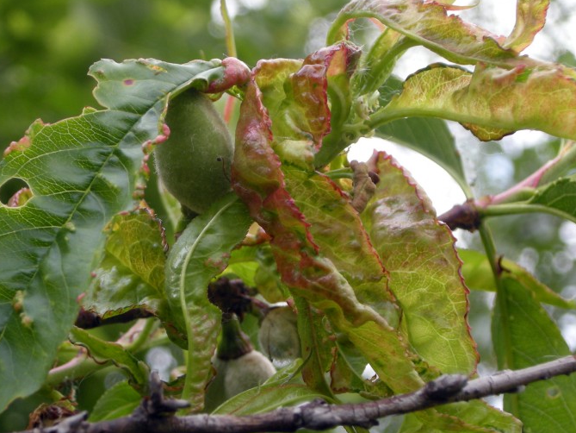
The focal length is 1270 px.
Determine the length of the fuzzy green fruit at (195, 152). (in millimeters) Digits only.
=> 27
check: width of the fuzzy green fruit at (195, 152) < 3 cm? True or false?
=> True.
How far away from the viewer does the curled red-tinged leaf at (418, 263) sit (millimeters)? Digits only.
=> 275
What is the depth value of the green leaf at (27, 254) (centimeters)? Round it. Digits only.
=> 26
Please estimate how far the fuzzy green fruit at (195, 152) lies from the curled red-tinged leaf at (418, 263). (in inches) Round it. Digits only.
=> 2
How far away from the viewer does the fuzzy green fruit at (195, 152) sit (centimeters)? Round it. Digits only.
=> 27
